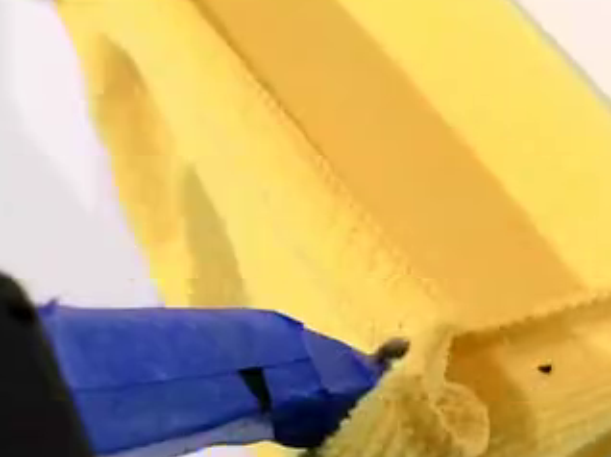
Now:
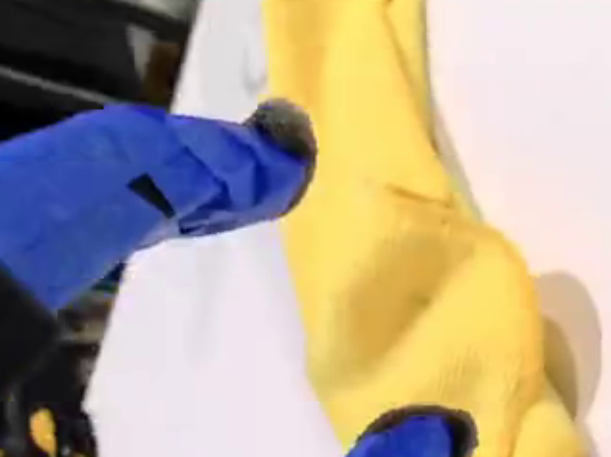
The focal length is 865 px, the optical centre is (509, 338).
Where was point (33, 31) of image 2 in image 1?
out of view
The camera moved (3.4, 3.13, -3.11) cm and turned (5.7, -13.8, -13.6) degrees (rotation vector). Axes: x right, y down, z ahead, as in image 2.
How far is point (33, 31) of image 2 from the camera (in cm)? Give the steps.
Match in image 1: out of view, so can't triangulate
Depth by eye ≈ 139.5 cm
